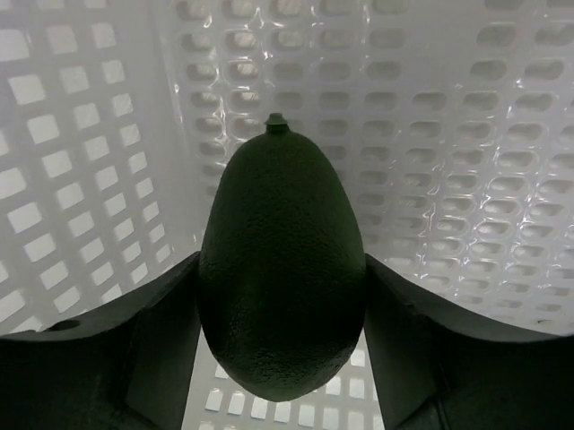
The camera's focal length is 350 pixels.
Quick sanity check: pixel column 425, row 201 more than 32cm out from the camera?
A. No
B. Yes
=> A
depth from camera for pixel column 550, row 356
A. 4.4cm
B. 7.4cm
=> A
I'm wondering how far pixel column 425, row 201 is from pixel column 194, row 49.
A. 3.4cm
B. 10.5cm
C. 6.0cm
=> B
what is distance of pixel column 143, row 115 to the camera
A. 13.5cm
B. 6.5cm
C. 57.8cm
D. 27.9cm
=> A
